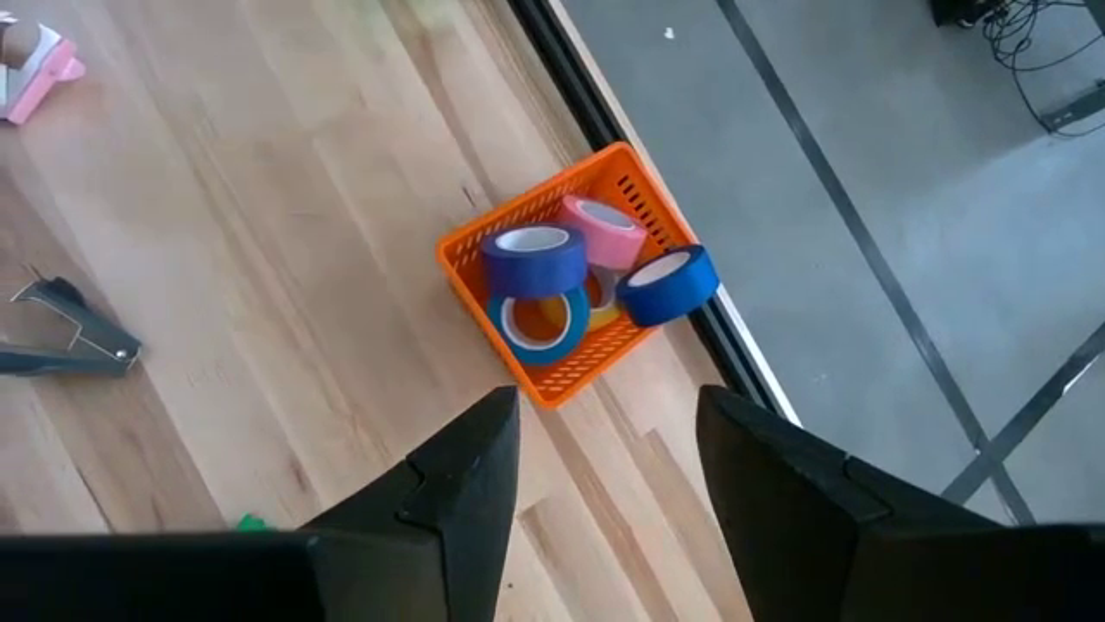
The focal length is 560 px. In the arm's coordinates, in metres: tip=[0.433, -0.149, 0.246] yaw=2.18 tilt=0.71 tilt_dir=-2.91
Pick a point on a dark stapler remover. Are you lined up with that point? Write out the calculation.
Dark stapler remover: at (107, 337)
Spot straight below the gripper: (455, 457)
Gap right in the image ≈ -0.181 m
Gap up in the image ≈ 0.054 m
Image right, in the arm's axes = (cos(yaw), sin(yaw)) = (cos(2.18), sin(2.18)) = (-0.572, 0.820)
Image up, in the arm's axes = (-sin(yaw), cos(yaw)) = (-0.820, -0.572)
Move = gap right × image right + gap up × image up = -0.181 × (-0.572, 0.820) + 0.054 × (-0.820, -0.572) = (0.059, -0.179) m
Goal = tip + move = (0.433, -0.149) + (0.059, -0.179) = (0.492, -0.328) m
Distance to move = √(0.059² + (-0.179)²) = 0.188 m
Lined up (within 0.02 m)? 0.188 ≥ 0.02, so no
